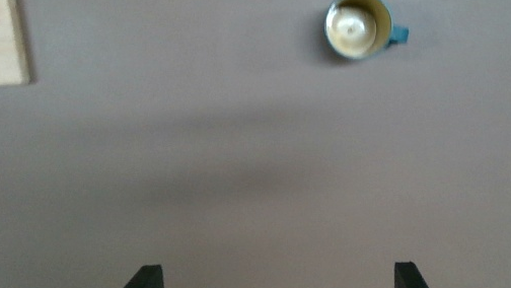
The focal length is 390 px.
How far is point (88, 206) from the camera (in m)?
0.621
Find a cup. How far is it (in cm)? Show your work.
Position in the image: (359, 27)
Endpoints: (327, 36), (389, 12)
Apparent size = sqrt((389 - 327)**2 + (36 - 12)**2) = 66 px
Physical size ~ 8.9 cm
Depth = focal length * physical size / apparent size = 390 * 8.9 / 66 = 52.6 cm
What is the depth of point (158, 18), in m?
0.568
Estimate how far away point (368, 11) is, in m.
0.541
